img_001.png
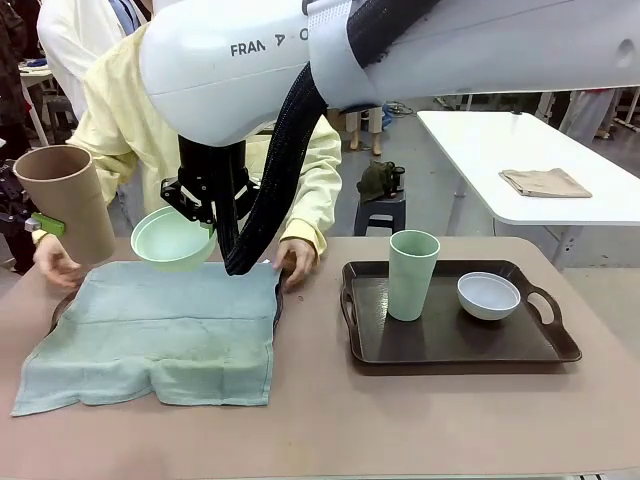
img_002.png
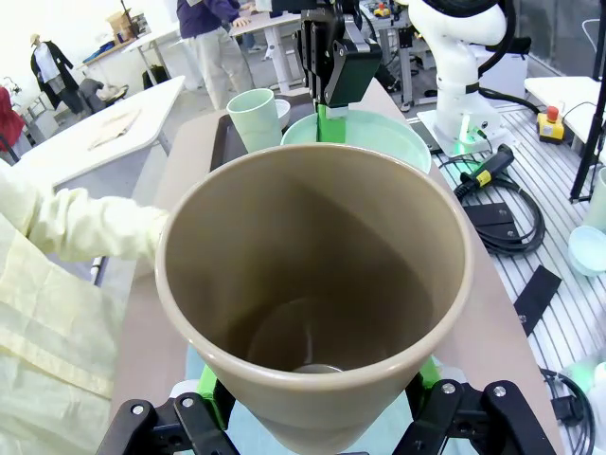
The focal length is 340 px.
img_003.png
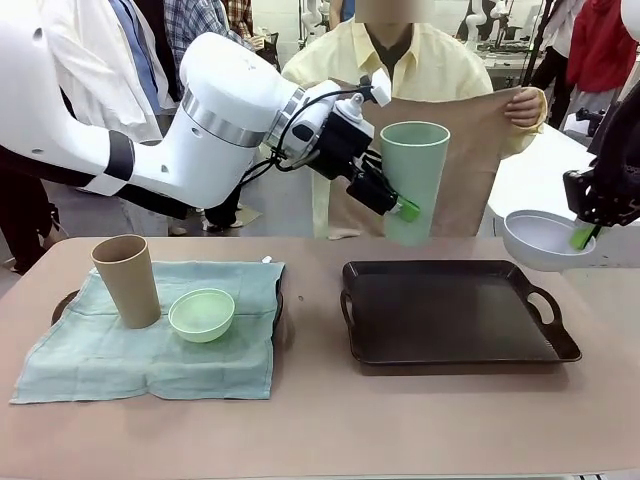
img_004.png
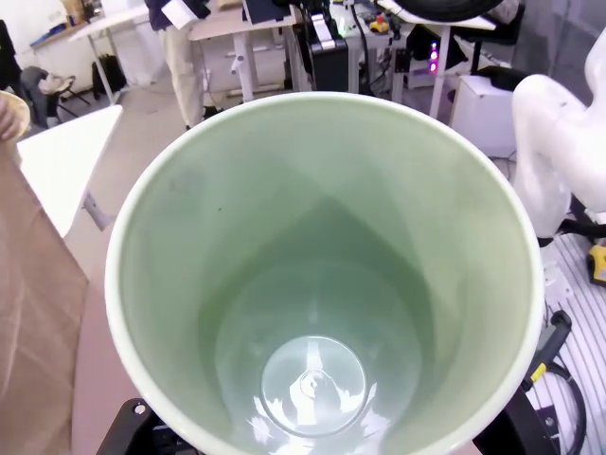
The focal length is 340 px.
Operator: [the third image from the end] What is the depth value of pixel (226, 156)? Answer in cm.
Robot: 76.8 centimeters
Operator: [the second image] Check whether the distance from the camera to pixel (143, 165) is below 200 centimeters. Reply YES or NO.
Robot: NO
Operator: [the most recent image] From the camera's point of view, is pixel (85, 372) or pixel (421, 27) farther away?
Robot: pixel (421, 27)
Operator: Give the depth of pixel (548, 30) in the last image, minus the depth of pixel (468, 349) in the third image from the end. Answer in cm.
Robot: 185.1 centimeters
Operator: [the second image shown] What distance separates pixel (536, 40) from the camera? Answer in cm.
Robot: 264.8 centimeters
